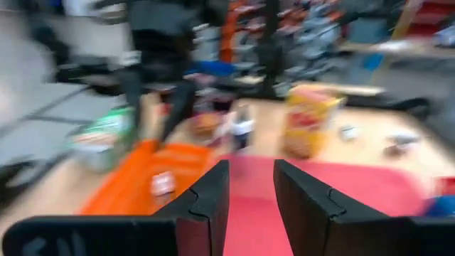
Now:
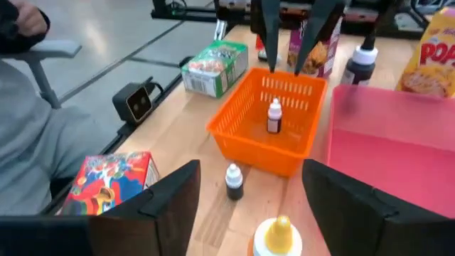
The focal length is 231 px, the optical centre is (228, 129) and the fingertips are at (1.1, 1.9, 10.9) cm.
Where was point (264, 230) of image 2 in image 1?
out of view
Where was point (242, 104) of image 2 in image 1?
[131, 179]
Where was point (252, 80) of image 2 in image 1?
[141, 153]
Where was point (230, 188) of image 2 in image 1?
out of view
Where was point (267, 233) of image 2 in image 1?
out of view
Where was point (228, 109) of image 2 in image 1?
[110, 188]
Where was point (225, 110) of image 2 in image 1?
[105, 191]
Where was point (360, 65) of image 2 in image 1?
[237, 135]
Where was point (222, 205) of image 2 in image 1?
out of view
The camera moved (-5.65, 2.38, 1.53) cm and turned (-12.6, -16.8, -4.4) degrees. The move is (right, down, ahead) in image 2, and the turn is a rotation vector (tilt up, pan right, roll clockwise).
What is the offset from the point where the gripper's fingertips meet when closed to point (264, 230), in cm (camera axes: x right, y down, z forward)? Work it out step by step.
Match in image 1: out of view, so can't triangulate
Estimated depth ≈ 13.3 cm
Right of the camera = (x - centre x) * depth / focal length = (264 - 228) * 13.3 / 231 = 2.1 cm
Down from the camera = (y - centre y) * depth / focal length = (230 - 129) * 13.3 / 231 = 5.8 cm
From the fingertips = (right, down, depth) - fingertips = (2.1, 5.8, 13.3) - (1.1, 1.9, 10.9) = (1.0, 3.9, 2.4) cm
Is that point where the fingertips would close? no
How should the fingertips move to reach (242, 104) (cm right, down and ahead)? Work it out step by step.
Match in image 1: (131, 179)
Lens distortion: small
With the camera's turn undone = (131, 179) rotated by (12.6, 16.8, 4.4) degrees = (204, 121)
Shift in x = 204 - 242 = -38 px
Pixels from centre = 204 - 228 = -24 px
Depth = (focal length * move right - pixels from centre * move ahead) / shift = (231 * (-5.65) - (-24) * 1.53) / (-38) = (-1305.15 - (-36.72)) / (-38) = -1268.43 / (-38) = 33.4 cm
Right of the camera = (x - centre x) * depth / focal length = (242 - 228) * 33.4 / 231 = 2.0 cm
Down from the camera = (y - centre y) * depth / focal length = (104 - 129) * 33.4 / 231 = -3.6 cm
From the fingertips = (right, down, depth) - fingertips = (2.0, -3.6, 33.4) - (1.1, 1.9, 10.9) = (0.9, -5.5, 22.5) cm
Is that point where the fingertips would close? no
